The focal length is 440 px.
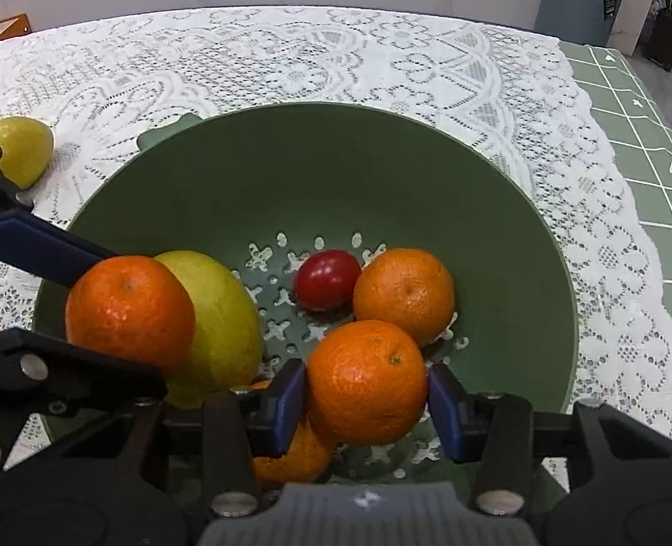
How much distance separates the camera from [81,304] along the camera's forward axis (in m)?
0.120

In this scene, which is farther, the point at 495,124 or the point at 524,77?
the point at 524,77

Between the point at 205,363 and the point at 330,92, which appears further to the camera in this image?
the point at 330,92

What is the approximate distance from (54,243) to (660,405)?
0.286 m

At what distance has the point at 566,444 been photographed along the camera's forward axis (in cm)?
8.4

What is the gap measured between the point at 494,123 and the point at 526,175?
59 mm

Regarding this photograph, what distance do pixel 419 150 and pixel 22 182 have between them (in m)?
0.282

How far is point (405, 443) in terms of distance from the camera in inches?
7.61

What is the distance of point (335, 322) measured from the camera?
0.750 ft

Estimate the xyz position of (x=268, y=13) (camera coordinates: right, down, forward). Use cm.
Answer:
(-8.0, -29.1, 44.8)

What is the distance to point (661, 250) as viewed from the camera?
0.835 feet

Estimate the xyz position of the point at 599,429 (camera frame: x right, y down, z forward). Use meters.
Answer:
(0.050, 0.031, 0.073)

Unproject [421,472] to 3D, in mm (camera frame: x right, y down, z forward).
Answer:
(36, 87, 183)

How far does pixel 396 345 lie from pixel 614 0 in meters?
1.381

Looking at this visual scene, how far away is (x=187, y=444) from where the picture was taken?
0.283 feet

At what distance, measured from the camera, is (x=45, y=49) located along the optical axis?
0.450 metres

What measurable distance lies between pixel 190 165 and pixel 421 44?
0.304 metres

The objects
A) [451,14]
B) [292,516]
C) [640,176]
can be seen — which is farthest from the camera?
[451,14]

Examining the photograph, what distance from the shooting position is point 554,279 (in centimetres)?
15.2

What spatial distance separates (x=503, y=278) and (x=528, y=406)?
0.099m

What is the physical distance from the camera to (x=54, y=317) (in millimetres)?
147

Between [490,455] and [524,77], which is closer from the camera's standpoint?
[490,455]

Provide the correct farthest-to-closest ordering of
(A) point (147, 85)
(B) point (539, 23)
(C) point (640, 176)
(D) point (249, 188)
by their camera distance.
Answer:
(B) point (539, 23) > (A) point (147, 85) > (C) point (640, 176) > (D) point (249, 188)
